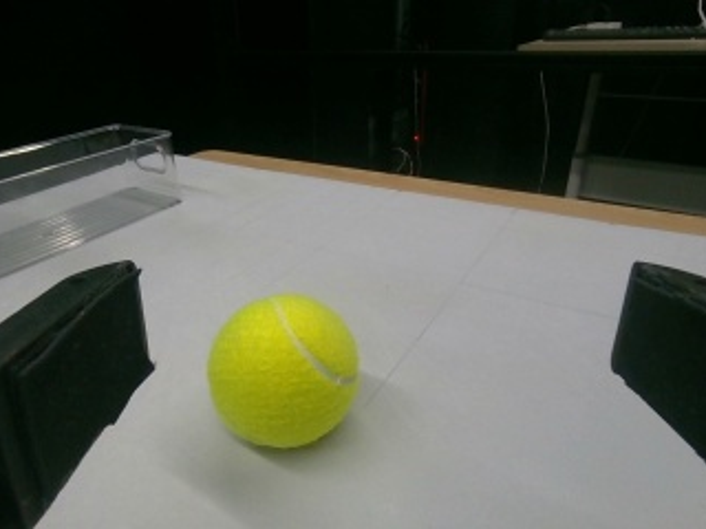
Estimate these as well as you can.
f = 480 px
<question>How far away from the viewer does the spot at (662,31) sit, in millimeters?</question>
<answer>1095 mm.</answer>
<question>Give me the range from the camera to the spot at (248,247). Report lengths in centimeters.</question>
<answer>39.8 cm.</answer>
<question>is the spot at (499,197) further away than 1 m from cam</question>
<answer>No.</answer>
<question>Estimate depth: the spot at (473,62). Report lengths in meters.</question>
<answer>1.094 m.</answer>
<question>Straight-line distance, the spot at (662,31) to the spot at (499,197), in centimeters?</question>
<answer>92.8 cm.</answer>
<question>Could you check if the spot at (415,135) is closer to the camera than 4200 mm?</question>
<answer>Yes.</answer>
